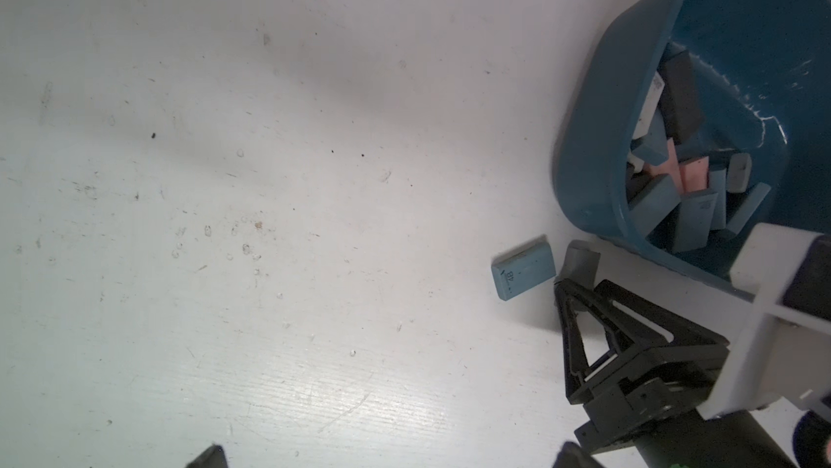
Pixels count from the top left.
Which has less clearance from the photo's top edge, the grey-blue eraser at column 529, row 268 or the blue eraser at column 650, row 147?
the blue eraser
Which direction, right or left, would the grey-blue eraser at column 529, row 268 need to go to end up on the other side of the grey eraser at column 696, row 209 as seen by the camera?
right
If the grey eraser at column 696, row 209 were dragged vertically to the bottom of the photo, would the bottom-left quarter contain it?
no
